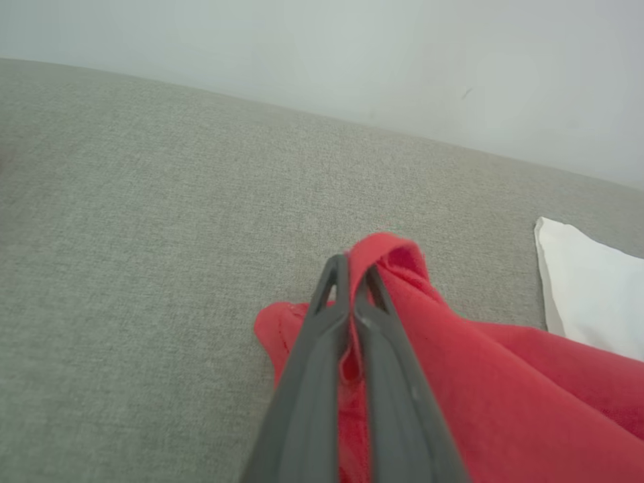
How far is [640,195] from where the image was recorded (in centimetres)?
35.0

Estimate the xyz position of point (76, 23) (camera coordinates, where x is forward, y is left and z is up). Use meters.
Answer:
(0.406, 0.300, 0.267)

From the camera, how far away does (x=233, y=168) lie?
0.224m

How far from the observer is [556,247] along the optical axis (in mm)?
232

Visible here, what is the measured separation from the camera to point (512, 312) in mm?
186

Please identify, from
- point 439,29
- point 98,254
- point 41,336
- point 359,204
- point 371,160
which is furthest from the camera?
point 439,29

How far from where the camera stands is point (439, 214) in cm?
23.4

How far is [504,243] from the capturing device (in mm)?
226

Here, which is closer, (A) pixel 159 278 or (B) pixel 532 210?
(A) pixel 159 278

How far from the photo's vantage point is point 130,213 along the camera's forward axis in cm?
18.3

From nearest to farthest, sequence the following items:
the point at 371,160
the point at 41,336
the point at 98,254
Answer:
1. the point at 41,336
2. the point at 98,254
3. the point at 371,160

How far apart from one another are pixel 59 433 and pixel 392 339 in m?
0.130

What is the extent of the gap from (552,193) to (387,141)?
166 millimetres

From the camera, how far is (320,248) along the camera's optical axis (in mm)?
190

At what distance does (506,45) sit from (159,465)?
0.532m

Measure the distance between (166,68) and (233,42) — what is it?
99mm

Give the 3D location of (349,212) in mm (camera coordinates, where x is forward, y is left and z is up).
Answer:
(215, -19, 19)

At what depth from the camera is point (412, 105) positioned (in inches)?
18.46

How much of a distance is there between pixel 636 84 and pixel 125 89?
2.072ft

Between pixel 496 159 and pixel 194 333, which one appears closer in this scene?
pixel 194 333

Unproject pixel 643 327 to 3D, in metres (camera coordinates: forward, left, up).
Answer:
(0.197, -0.214, -0.057)

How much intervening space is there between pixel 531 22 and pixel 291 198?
1.331 feet

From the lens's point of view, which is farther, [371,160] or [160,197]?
[371,160]
